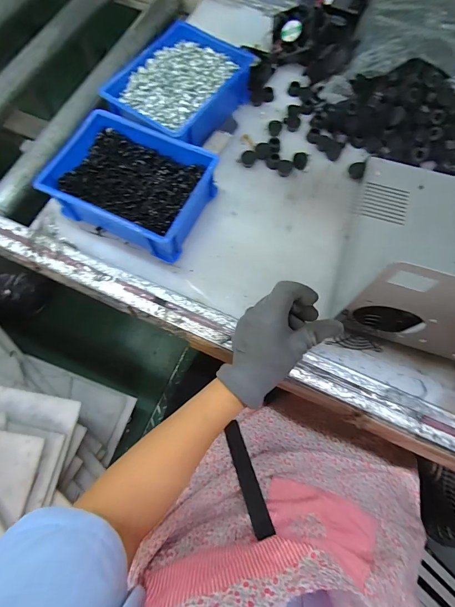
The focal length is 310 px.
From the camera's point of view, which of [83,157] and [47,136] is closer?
[83,157]

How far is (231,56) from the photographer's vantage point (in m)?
0.482

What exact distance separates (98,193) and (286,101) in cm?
34.3

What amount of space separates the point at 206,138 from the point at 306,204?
0.184 meters

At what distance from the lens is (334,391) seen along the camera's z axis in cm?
37.1

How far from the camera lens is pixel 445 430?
1.171ft

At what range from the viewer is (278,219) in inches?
17.63

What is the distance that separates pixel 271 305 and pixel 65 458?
705 mm

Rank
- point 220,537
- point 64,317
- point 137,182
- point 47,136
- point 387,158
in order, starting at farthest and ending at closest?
1. point 64,317
2. point 47,136
3. point 387,158
4. point 137,182
5. point 220,537

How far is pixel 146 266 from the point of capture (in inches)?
16.71

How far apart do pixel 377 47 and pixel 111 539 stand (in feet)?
2.238

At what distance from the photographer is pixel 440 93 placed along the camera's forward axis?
1.523ft

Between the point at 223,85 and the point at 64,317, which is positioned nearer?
the point at 223,85

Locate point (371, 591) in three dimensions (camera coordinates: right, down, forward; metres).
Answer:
(0.152, 0.304, 0.333)

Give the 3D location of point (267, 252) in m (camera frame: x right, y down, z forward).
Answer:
(0.056, -0.070, 0.435)

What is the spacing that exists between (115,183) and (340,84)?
37.3 cm

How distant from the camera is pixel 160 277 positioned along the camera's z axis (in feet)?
1.378

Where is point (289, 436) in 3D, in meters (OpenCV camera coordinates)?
(0.100, 0.214, 0.504)

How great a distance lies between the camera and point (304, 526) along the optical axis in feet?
1.277

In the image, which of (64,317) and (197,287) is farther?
(64,317)

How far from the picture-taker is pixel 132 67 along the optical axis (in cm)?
46.4

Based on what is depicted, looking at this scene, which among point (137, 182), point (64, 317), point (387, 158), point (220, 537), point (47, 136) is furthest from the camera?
point (64, 317)

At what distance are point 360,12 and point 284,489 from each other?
29.57 inches
